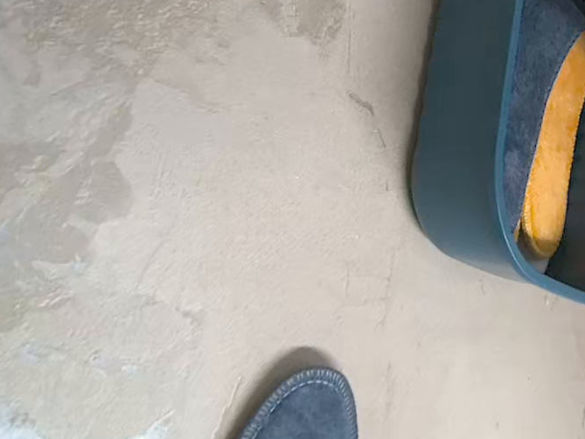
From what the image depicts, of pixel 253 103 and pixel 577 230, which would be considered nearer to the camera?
pixel 253 103

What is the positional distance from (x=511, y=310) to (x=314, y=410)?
158mm

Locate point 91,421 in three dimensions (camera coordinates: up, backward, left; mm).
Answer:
(-59, -214, 59)

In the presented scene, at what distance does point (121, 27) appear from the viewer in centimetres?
21.6

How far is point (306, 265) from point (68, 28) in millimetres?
118

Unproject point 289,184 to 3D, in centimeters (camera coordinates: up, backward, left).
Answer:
(1.4, -25.5, -0.1)

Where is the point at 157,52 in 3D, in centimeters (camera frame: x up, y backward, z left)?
(5.5, -22.3, 4.4)

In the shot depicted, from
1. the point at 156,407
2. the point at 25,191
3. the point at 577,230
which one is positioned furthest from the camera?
the point at 577,230

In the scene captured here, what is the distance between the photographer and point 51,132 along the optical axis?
206 mm

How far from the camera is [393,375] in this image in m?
0.293

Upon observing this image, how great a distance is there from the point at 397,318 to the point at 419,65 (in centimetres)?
12.4

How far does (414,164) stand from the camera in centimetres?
28.5

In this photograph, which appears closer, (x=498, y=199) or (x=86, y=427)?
(x=86, y=427)

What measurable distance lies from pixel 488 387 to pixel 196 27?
0.802 feet

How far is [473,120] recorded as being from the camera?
25.4 cm

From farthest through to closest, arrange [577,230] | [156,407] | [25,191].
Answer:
[577,230] → [156,407] → [25,191]

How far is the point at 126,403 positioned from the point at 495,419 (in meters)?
0.218

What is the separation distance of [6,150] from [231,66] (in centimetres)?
7.8

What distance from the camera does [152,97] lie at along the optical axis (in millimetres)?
223

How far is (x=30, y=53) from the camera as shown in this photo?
0.202 metres

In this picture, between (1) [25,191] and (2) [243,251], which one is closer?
(1) [25,191]

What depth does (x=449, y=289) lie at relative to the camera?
31.6 cm

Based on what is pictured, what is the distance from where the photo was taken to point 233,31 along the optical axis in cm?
23.9
